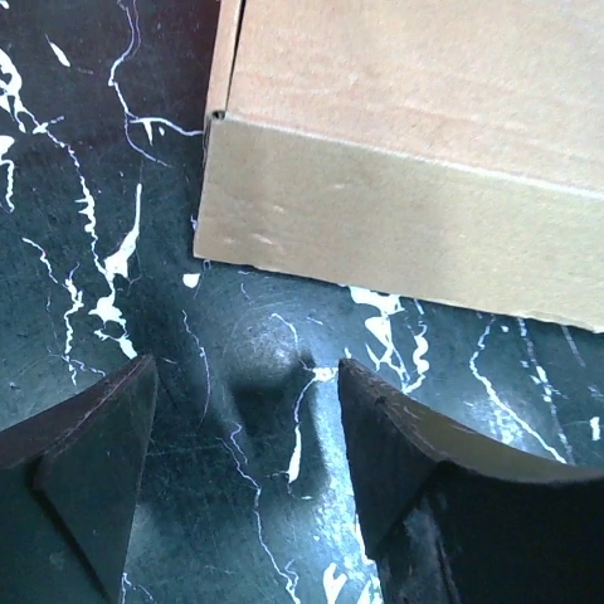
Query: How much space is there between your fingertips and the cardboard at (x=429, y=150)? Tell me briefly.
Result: 8.2 cm from the fingertips.
